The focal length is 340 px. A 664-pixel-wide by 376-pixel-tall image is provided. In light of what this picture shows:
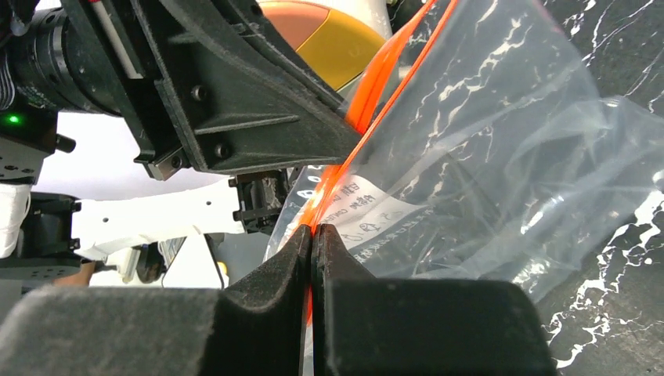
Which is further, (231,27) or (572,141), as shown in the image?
(572,141)

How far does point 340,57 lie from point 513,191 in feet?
0.700

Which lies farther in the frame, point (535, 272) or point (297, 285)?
point (535, 272)

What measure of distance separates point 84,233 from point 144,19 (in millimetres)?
370

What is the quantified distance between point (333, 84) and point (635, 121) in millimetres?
273

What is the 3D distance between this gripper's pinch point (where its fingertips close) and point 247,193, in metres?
0.304

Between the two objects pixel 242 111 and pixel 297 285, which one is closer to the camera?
pixel 297 285

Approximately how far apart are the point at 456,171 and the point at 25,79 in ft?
1.100

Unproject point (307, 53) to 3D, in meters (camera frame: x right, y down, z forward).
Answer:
(-0.024, -0.134, 0.328)

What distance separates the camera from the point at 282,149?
6.34 inches

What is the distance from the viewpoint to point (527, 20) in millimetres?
319

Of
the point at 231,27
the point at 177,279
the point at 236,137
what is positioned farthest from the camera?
the point at 177,279

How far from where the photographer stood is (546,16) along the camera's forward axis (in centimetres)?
32.2

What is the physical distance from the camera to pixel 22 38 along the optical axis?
168mm

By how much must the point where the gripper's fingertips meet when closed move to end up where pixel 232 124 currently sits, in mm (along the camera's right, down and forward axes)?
(-37, -48, 5)

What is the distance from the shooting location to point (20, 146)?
0.195 meters

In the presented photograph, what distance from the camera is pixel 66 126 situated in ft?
1.833

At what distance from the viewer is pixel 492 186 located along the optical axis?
327 millimetres

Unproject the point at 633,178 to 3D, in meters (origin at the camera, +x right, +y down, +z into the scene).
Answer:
(0.239, -0.010, 0.267)

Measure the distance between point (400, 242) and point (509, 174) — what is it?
0.418ft

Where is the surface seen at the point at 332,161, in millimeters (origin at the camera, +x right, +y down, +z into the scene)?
(0, -13, 153)

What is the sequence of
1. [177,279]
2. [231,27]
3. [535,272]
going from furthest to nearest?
[177,279]
[535,272]
[231,27]

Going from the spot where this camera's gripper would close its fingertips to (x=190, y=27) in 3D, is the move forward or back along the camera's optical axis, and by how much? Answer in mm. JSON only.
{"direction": "back", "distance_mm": 22}

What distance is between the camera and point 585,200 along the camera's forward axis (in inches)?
11.29

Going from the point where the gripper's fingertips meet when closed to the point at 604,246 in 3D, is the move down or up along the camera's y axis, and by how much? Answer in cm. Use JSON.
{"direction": "down", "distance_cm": 2.8}

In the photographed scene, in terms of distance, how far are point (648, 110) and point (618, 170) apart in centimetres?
4.9

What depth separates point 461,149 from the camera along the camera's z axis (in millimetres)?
344
